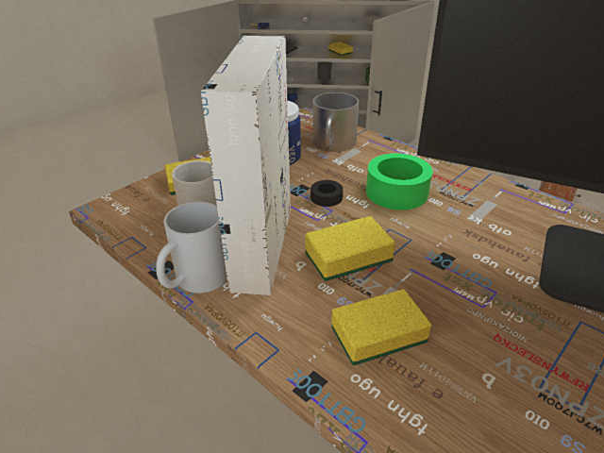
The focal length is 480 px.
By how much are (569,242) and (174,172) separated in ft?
1.958

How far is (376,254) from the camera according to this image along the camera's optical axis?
0.670 metres

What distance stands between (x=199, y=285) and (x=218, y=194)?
14.8 cm

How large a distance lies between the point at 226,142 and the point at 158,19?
1.722 metres

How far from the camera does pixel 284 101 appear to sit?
2.166ft

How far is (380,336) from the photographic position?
0.542 meters

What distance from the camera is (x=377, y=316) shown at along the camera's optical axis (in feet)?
1.857

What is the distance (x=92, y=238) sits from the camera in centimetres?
78.2

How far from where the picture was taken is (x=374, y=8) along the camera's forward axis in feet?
7.742

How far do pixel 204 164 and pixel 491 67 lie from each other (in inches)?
17.03

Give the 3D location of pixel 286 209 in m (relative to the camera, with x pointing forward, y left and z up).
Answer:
(0.745, 0.024, 0.027)

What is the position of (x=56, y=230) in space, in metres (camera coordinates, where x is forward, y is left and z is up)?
(1.918, 0.982, -0.017)

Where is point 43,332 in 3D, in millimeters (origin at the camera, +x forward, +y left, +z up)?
(1492, 802, -330)

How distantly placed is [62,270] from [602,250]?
1.657 metres

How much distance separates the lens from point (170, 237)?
1.979 ft

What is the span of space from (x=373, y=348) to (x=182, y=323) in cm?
109.0

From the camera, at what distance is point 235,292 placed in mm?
644

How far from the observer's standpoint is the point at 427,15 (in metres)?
2.128
